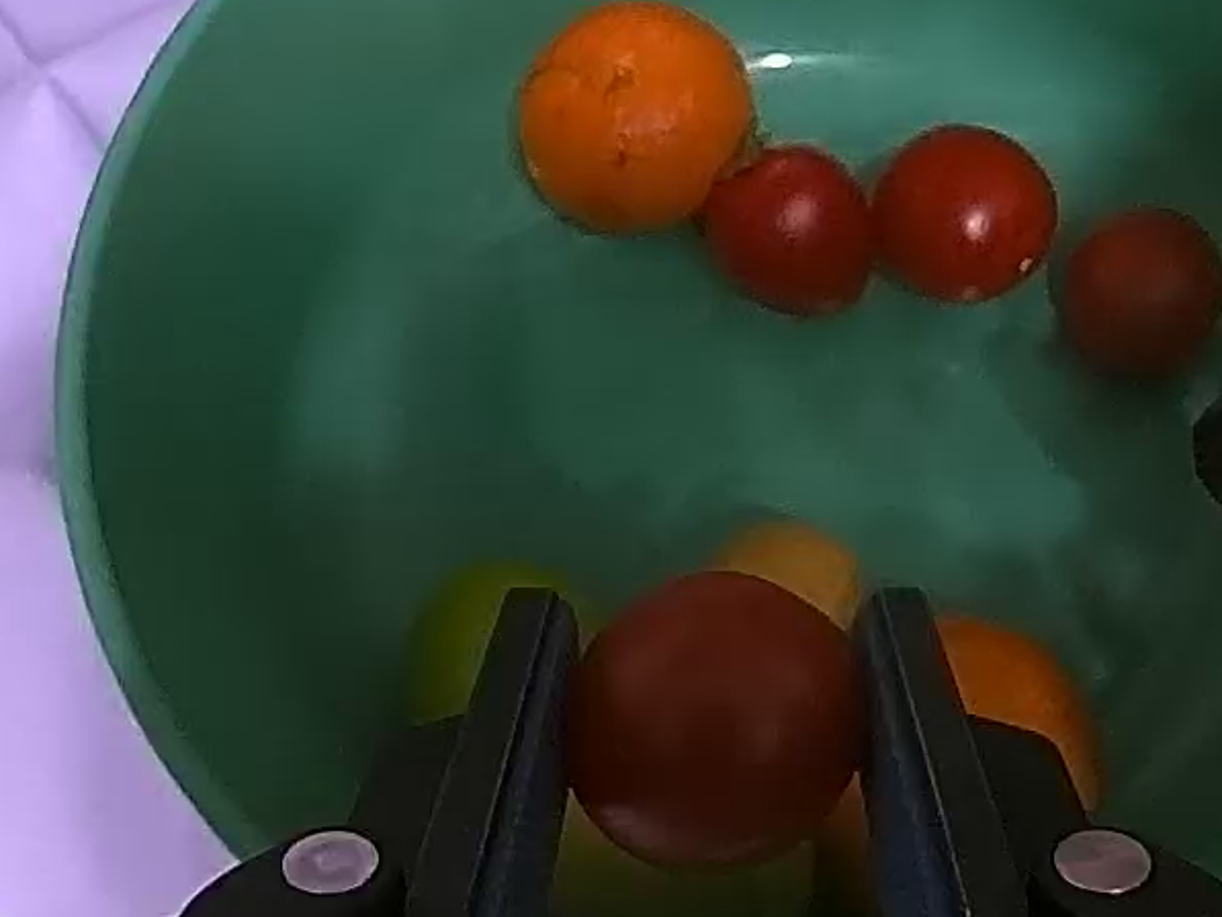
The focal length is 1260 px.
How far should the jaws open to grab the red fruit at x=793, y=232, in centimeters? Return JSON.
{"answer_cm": 2.8}

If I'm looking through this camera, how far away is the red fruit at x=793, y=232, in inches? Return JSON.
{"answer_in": 8.3}

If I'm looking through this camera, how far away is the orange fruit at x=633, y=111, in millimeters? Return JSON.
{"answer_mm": 213}

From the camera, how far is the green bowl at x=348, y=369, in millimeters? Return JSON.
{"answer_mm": 208}

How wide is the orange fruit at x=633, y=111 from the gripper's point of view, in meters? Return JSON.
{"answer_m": 0.038}

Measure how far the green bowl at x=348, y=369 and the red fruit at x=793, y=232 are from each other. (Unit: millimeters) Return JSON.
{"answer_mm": 79}

